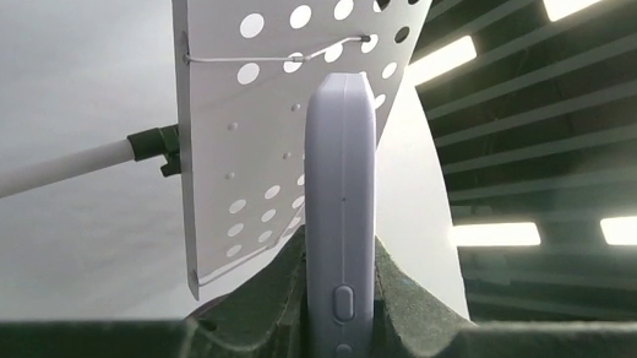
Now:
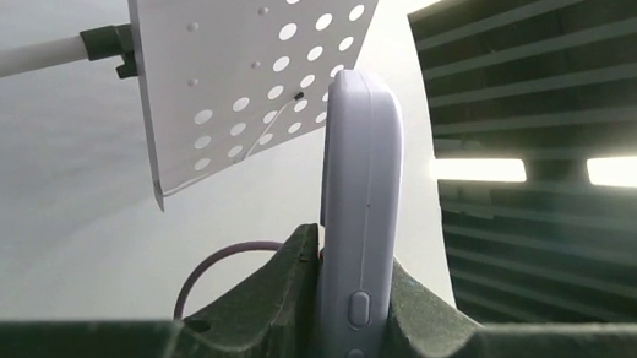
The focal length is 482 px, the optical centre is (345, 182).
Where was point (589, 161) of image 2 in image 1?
[603, 221]
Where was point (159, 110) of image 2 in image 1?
[199, 204]
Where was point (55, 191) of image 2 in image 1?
[87, 282]
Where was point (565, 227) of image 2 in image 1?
[585, 289]
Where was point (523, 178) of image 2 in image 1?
[538, 241]
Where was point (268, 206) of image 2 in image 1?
hidden
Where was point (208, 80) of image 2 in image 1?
[244, 172]
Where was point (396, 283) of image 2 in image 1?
on the gripper
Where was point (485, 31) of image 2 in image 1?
[487, 100]
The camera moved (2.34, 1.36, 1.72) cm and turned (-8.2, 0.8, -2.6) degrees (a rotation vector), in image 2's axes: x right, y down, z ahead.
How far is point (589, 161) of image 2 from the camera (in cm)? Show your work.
Match in image 1: (603, 221)
Lens distortion: small
Corrected for the turn = (603, 221) rotated by (8.2, -0.8, 2.6) degrees = (593, 163)
Disparity in x = 593 - 589 = 4 px, too small to triangulate
Estimated depth ≈ 214.6 cm
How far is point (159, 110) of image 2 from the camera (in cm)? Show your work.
Match in image 1: (199, 204)
Lens distortion: small
Corrected for the turn = (199, 204) rotated by (8.2, -0.8, 2.6) degrees = (192, 128)
Disparity in x = 192 - 159 = 33 px
Pixels from centre = 192 - 345 = -153 px
Depth = (focal length * move right - pixels from centre * move ahead) / disparity = (482 * 2.34 - (-153) * 1.72) / 33 = (1127.88 - (-263.16)) / 33 = 1391.04 / 33 = 42.2 cm
